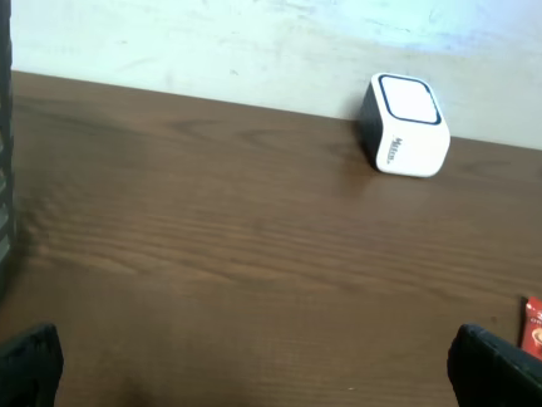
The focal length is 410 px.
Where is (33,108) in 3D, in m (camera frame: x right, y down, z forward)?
(-0.284, -0.113, 0.470)

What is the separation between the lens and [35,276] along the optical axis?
281 mm

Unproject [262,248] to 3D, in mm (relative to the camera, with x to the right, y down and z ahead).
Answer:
(-7, 39, 355)

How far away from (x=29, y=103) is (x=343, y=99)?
0.422 metres

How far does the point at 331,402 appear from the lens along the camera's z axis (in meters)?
0.253

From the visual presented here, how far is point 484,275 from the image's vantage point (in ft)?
1.273

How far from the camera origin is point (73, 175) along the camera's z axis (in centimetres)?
38.4

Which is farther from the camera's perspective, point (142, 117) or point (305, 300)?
point (142, 117)

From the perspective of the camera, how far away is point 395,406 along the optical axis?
0.260m

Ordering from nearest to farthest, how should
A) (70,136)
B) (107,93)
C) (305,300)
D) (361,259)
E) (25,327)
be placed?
(25,327)
(305,300)
(361,259)
(70,136)
(107,93)

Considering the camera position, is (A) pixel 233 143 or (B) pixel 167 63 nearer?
(A) pixel 233 143

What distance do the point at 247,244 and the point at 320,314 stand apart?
8.9 cm

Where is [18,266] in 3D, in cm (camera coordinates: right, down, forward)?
(-18.3, 4.6, 28.5)

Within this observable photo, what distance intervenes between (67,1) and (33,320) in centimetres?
43.2

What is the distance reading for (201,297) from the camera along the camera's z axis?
29.8 cm

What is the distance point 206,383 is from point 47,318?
0.368 ft

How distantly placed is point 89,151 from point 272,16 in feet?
0.970

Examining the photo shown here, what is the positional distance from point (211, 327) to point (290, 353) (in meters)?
0.057

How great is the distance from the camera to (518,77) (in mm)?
612

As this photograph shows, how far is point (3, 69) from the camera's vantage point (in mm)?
186

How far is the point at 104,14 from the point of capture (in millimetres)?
517

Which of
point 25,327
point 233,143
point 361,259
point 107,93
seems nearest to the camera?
point 25,327

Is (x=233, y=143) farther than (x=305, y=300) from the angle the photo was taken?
Yes
